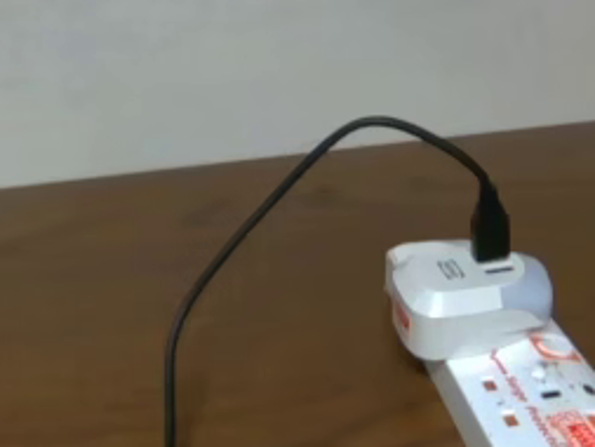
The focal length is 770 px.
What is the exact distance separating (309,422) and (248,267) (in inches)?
5.56

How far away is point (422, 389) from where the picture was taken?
365 mm

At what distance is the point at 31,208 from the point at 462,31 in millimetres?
351

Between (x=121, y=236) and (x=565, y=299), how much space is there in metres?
0.280

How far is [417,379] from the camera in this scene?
1.220 feet

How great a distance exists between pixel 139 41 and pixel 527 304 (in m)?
0.351

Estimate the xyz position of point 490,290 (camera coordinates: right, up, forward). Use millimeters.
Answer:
(83, -30, 339)

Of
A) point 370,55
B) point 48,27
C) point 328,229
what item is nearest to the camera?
point 328,229

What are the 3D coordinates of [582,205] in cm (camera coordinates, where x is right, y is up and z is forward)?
(18.7, 1.1, 52.0)

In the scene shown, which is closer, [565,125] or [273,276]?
[273,276]

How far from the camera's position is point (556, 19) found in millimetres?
604

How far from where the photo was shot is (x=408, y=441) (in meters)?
0.335

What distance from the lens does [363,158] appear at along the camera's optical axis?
600 mm

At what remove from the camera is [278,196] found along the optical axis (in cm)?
51.9

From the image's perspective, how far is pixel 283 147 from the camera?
24.10 inches

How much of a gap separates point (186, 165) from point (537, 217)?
0.871 feet

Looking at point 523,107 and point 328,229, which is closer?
point 328,229

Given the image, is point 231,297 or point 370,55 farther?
point 370,55

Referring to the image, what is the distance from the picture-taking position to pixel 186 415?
35.5 cm

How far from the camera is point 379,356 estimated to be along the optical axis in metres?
0.388

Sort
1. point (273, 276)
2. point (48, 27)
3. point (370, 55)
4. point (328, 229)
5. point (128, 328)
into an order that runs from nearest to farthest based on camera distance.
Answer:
point (128, 328) < point (273, 276) < point (328, 229) < point (48, 27) < point (370, 55)

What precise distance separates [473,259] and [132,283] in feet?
0.684

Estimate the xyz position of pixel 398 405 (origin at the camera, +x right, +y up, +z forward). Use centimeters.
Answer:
(4.6, -8.5, 35.6)
